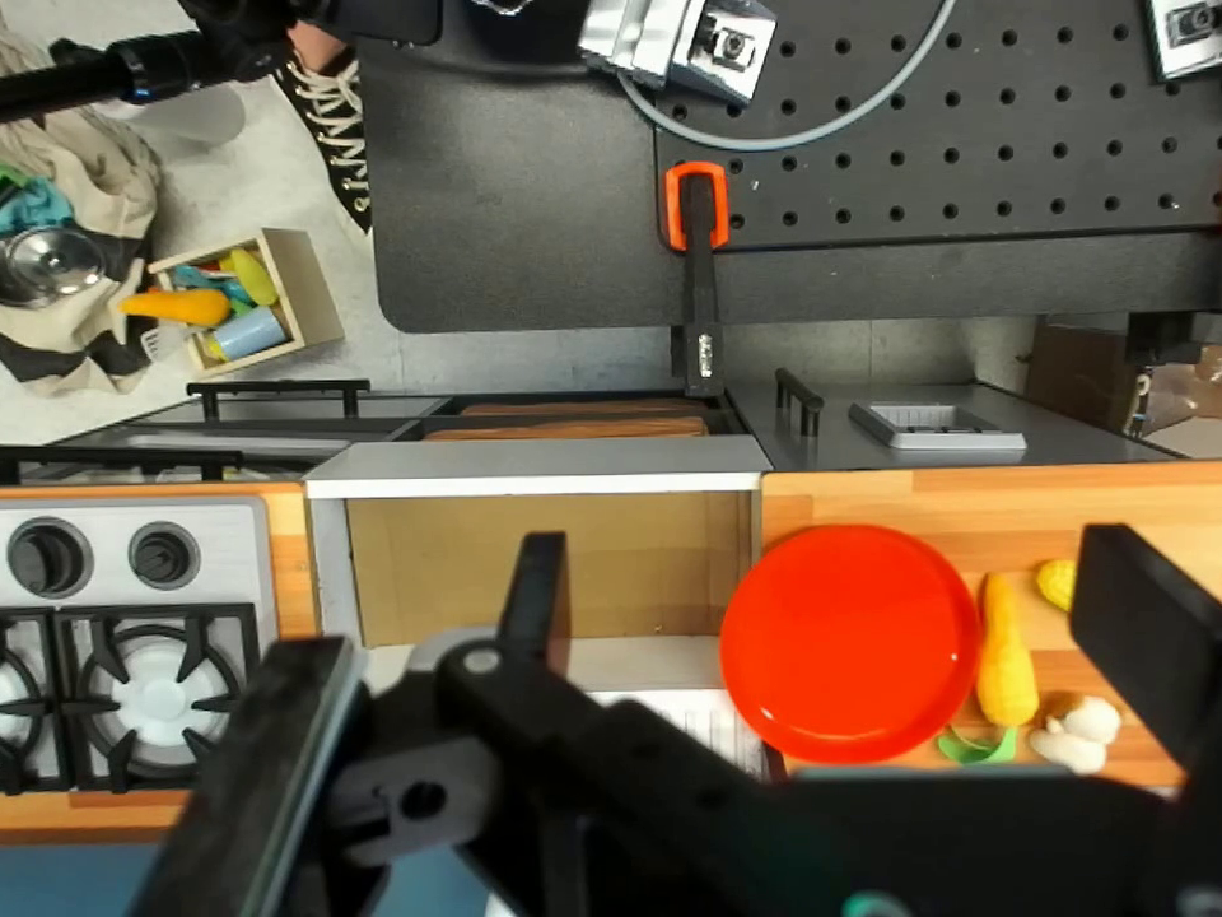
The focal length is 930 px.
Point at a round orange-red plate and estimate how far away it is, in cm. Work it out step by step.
Location: (850, 638)
Endpoints: (721, 645), (979, 645)
Span in pixels = 979 − 721 = 258 px
Physical span ≈ 18.5 cm
Distance = focal length × physical span / span in pixels = 930 × 18.5 / 258 = 66.7 cm
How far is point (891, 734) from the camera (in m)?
0.691
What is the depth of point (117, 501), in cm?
65.7
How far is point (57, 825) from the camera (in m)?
0.710
